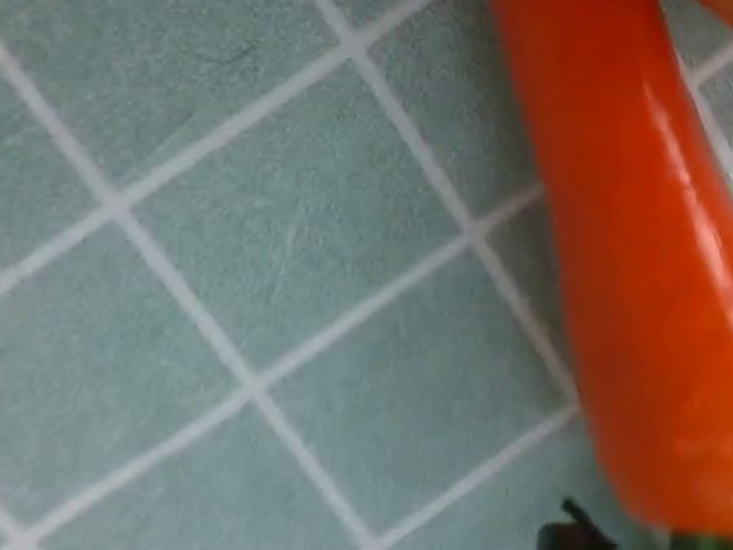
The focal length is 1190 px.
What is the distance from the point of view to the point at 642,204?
0.592 ft

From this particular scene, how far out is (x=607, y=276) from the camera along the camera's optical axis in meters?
0.184

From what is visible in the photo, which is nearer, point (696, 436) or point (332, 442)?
point (696, 436)

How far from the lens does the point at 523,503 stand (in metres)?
0.224

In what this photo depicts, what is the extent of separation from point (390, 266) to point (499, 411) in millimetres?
35

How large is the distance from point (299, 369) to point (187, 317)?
22mm

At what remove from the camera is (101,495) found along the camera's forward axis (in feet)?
0.696

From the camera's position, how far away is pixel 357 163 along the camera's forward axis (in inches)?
8.17

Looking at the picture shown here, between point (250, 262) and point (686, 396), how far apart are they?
0.078 metres

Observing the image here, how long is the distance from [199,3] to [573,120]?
0.210 ft

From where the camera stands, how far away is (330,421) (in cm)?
21.6

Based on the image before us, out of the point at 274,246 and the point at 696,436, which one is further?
the point at 274,246

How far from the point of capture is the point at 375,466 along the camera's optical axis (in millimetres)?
218

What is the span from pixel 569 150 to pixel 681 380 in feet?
0.131

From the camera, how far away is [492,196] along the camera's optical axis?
0.212 m

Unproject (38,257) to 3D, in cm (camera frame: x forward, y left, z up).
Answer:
(20.2, 5.4, 0.3)

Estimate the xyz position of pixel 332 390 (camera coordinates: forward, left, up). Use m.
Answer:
(0.215, 0.006, -0.021)

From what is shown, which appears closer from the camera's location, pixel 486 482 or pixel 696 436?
pixel 696 436

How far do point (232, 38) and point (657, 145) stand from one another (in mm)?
72

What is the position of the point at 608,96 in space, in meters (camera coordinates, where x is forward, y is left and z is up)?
(0.180, -0.037, 0.027)

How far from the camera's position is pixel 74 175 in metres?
0.201
